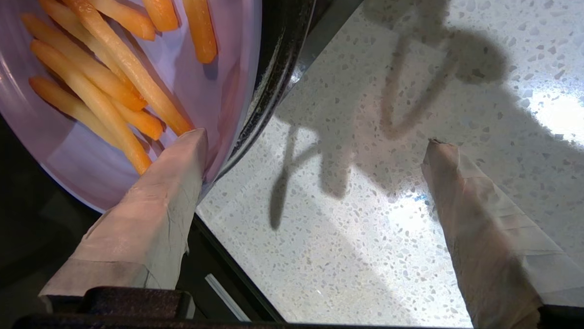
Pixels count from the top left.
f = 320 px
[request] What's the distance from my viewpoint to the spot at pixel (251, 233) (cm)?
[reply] 24.9
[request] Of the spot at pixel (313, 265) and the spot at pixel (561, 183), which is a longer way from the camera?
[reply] spot at pixel (313, 265)
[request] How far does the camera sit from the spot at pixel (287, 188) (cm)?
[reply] 21.6
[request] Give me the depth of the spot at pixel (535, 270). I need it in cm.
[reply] 7.3
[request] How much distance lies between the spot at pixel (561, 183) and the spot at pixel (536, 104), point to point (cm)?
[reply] 4.0
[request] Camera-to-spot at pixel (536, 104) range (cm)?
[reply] 13.6
